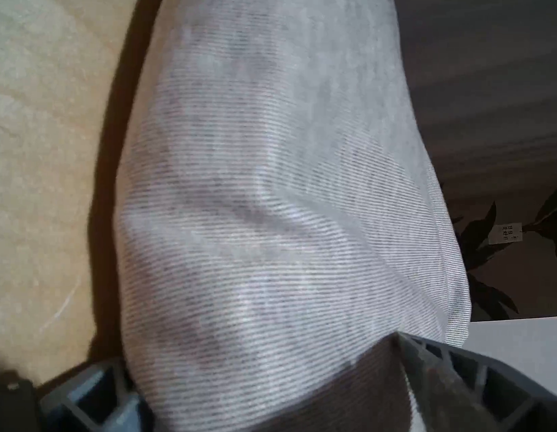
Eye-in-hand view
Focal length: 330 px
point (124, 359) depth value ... 8.6 cm
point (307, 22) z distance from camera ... 11.4 cm
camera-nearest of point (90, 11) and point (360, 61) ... point (90, 11)
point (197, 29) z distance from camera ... 10.1 cm
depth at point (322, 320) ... 9.0 cm
